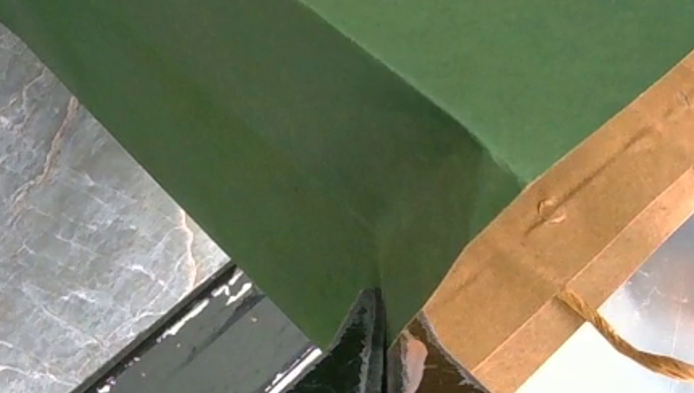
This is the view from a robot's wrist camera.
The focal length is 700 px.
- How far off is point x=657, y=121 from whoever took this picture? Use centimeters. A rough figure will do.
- 24 cm
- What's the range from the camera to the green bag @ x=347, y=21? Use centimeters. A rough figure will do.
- 10 cm
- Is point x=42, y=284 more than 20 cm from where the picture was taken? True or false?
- true
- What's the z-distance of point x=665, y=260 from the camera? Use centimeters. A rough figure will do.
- 53 cm
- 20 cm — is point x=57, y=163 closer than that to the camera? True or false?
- false
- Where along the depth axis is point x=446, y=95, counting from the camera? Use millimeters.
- 88 mm
